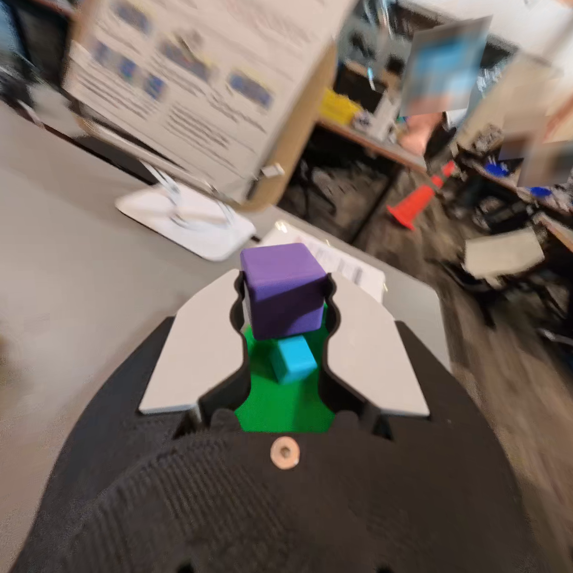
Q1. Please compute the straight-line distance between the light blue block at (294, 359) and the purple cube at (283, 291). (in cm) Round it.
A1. 19 centimeters

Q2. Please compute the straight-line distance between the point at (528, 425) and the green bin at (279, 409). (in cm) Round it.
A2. 182 centimeters

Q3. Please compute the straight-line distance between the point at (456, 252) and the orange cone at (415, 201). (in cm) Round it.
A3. 77 centimeters

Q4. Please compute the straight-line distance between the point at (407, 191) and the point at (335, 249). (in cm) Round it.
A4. 399 centimeters

